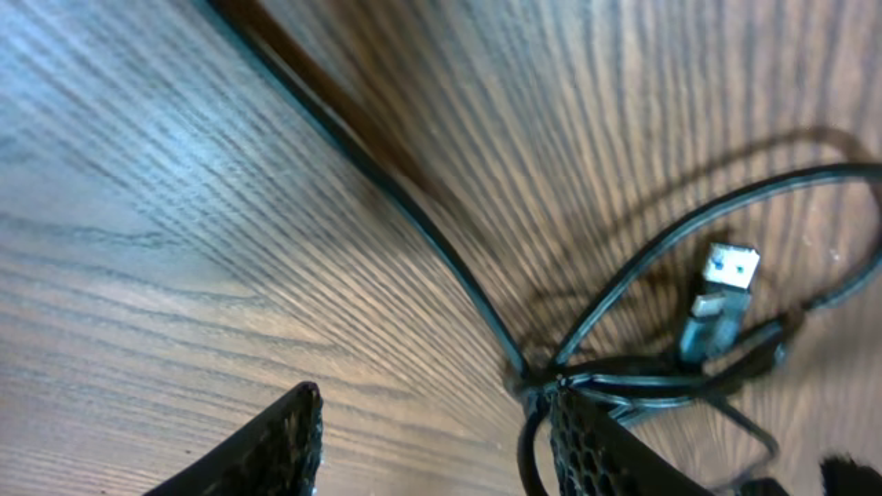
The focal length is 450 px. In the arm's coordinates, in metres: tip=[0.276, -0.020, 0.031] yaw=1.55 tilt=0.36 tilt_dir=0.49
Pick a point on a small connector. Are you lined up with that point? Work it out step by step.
Small connector: at (721, 302)
Going straight down, the gripper lands at: (412, 265)
Error right in the picture ≈ 0.102 m
Error up in the picture ≈ -0.024 m
Picture right, in the arm's axes = (cos(yaw), sin(yaw)) = (cos(1.55), sin(1.55)) = (0.021, 1.000)
Picture up, in the arm's axes = (-sin(yaw), cos(yaw)) = (-1.000, 0.021)
Move = error right * picture right + error up * picture up = 0.102 * (0.021, 1.000) + (-0.024) * (-1.000, 0.021) = (0.026, 0.101) m
Target = tip + move = (0.276, -0.020) + (0.026, 0.101) = (0.302, 0.081) m
Distance to move = sqrt(0.026^2 + 0.101^2) = 0.104 m
Lined up (within 0.02 m)? 0.104 >= 0.02, so no
